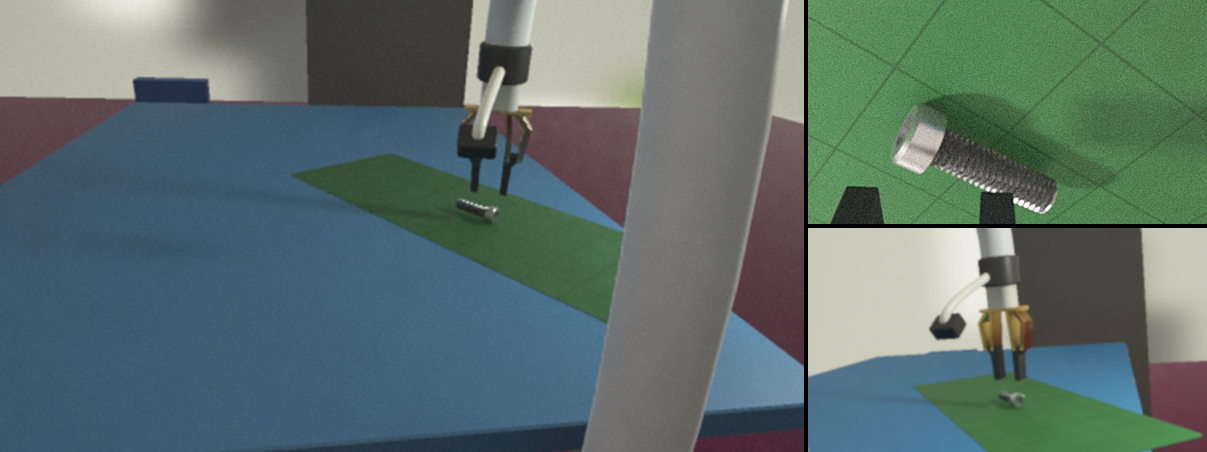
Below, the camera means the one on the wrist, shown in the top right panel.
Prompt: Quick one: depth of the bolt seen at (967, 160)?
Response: The bolt seen at (967, 160) sits about 0.169 meters away.

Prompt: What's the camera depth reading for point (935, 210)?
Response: The depth is 0.216 meters.

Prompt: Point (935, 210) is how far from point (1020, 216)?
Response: It's about 0.041 meters.

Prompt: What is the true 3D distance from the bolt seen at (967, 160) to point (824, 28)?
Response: Straight line: 0.069 meters.

